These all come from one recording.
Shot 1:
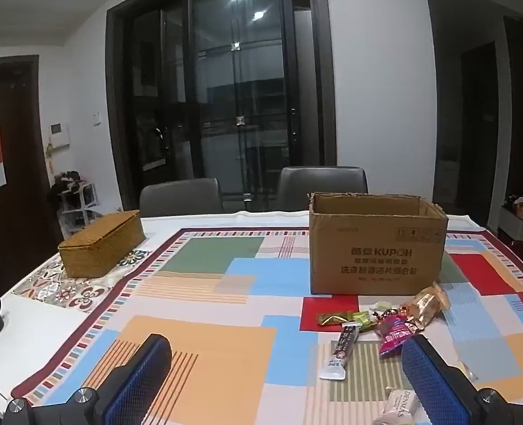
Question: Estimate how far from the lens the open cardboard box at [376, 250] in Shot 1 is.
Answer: About 420mm

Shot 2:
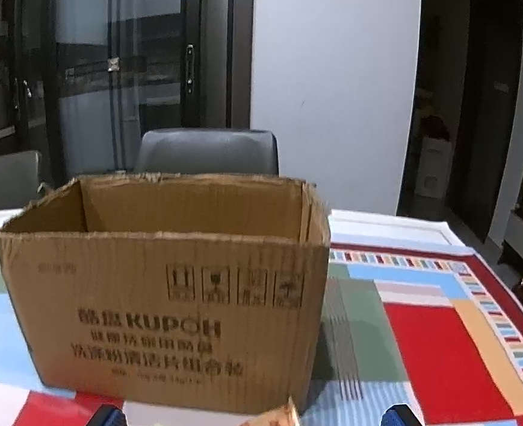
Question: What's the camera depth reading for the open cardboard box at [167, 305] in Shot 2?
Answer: About 222mm

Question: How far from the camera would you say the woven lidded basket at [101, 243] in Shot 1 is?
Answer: About 630mm

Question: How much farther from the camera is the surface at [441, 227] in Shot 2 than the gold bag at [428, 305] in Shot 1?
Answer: 324mm

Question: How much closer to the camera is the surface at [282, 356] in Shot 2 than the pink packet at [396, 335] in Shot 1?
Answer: 87mm

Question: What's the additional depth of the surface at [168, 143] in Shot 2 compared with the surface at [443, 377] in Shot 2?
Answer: About 649mm

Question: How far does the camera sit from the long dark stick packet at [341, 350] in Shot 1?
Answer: About 324mm

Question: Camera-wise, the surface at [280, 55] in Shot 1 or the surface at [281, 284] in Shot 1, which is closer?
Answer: The surface at [281, 284] in Shot 1

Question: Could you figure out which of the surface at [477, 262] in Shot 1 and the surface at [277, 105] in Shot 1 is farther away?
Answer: The surface at [277, 105] in Shot 1

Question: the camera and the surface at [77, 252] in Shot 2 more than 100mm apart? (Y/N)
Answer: Y

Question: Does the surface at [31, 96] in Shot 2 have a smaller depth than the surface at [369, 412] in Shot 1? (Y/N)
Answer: N

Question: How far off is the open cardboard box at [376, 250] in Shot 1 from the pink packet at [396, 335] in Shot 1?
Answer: About 145mm

